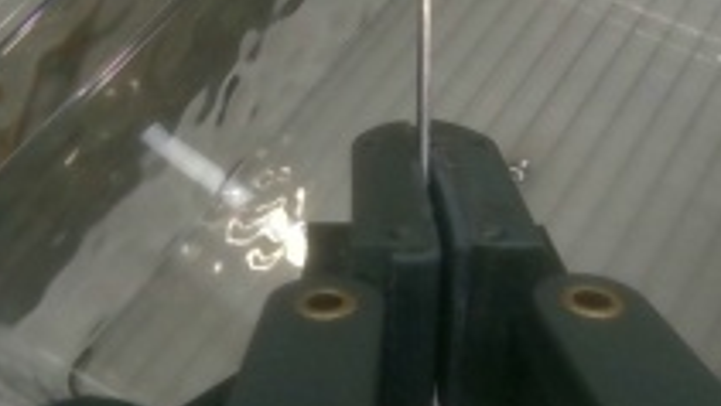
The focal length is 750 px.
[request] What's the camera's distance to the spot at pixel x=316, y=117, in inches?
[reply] 9.6 inches.
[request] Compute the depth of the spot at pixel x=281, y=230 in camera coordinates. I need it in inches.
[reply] 9.0 inches.
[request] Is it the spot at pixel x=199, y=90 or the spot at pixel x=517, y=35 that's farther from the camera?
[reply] The spot at pixel x=517, y=35.
